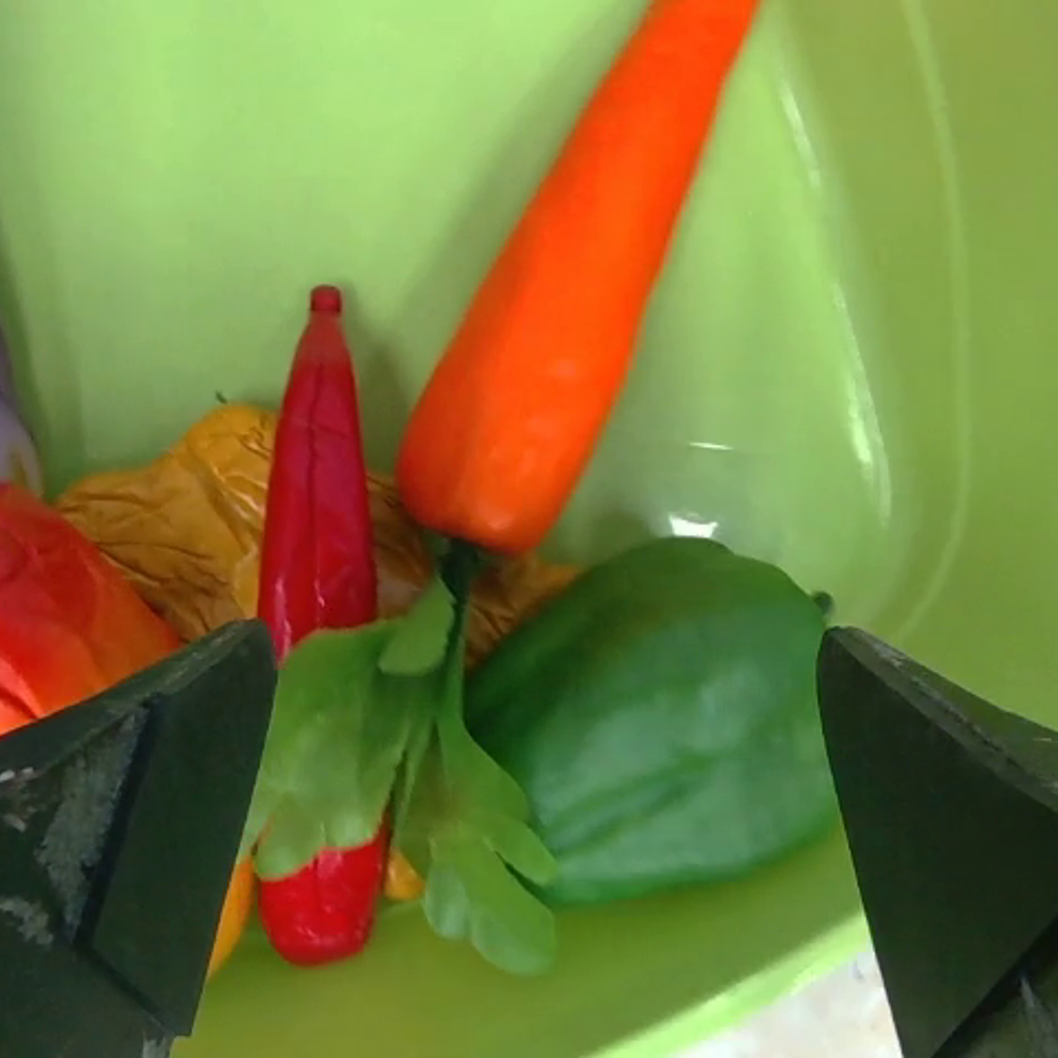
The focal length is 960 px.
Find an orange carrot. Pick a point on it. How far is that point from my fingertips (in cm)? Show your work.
Where the fingertips would meet: at (537, 653), depth ≈ 14.9 cm
Orange carrot: at (519, 395), depth ≈ 20.7 cm
Ahead = object depth − fingertip depth = 20.7 − 14.9 = 5.8 cm
Right of the fingertips ≈ -0.4 cm
Down from the fingertips ≈ -4.8 cm
Total distance = √(ahead² + right² + down²) = √(5.8² + (-0.4)² + (-4.8)²) = 7.5 cm
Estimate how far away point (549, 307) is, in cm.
20.8
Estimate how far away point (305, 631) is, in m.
0.195
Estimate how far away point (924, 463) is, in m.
0.261
